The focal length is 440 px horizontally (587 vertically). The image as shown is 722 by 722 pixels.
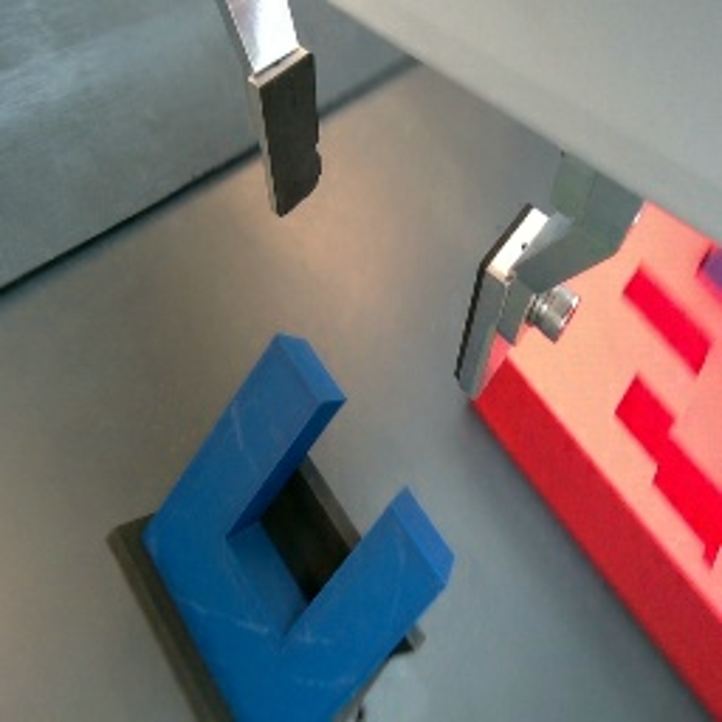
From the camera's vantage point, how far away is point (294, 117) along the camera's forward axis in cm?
14.0

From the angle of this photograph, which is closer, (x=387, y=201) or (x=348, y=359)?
(x=348, y=359)

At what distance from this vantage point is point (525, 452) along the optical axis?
27.7 centimetres

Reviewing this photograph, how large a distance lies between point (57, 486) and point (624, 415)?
1.119 ft

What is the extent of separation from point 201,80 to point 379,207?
148 mm

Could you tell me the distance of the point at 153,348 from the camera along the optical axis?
27.2 centimetres

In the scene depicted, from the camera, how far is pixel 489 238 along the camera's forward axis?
1.194 ft

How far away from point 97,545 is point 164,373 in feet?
0.263

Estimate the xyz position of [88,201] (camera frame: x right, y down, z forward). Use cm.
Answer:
(-17.0, -7.7, 28.1)

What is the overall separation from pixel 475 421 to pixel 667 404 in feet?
0.372

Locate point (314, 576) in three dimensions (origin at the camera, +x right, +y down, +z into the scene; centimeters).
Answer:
(-1.9, 7.9, 21.3)

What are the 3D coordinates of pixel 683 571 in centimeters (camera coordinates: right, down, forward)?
(17.1, 8.2, 22.5)

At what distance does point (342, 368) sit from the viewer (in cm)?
29.3

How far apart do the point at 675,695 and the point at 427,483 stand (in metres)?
0.168

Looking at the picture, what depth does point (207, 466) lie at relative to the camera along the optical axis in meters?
0.193

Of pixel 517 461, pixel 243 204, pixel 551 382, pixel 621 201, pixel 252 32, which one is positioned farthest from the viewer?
pixel 243 204

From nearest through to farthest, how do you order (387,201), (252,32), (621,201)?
(621,201)
(252,32)
(387,201)

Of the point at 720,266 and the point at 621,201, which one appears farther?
the point at 720,266

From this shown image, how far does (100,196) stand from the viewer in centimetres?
28.5

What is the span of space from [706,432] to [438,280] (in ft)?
0.615

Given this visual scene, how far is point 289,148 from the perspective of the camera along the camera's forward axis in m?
0.146

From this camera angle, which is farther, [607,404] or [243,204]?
[243,204]

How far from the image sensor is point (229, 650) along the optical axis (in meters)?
0.186
